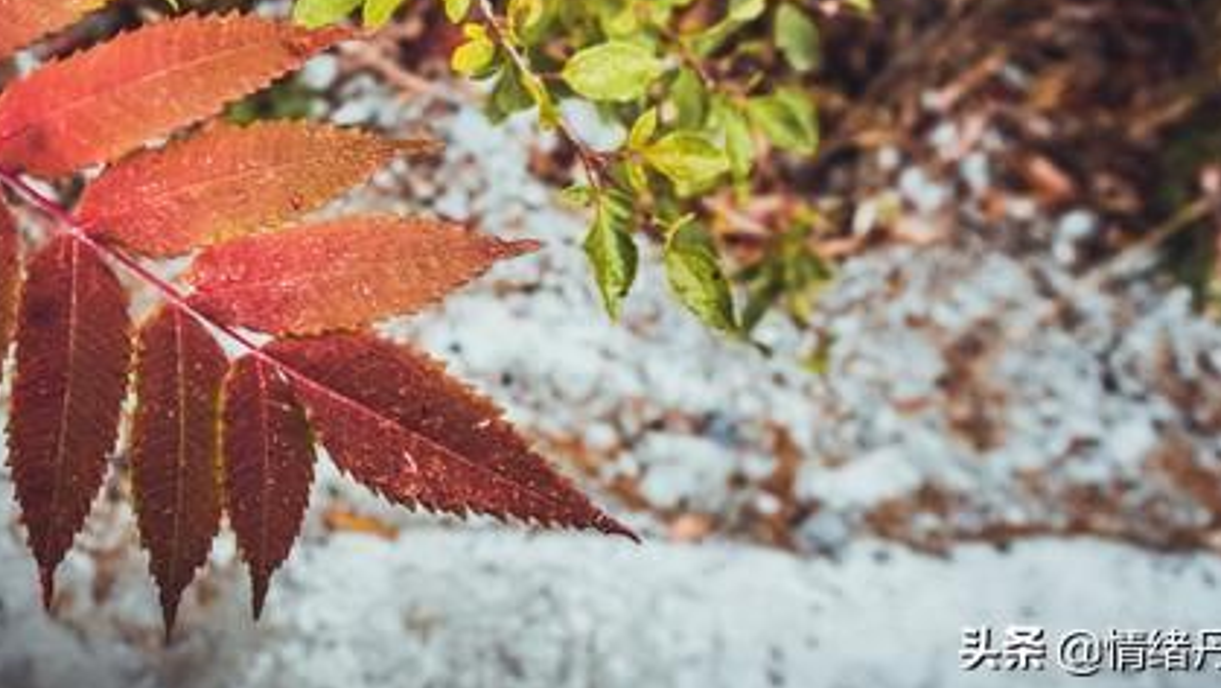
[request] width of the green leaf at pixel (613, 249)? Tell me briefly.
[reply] Probably around 1 cm.
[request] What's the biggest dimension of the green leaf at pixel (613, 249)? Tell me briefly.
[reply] I'd say 3 cm.
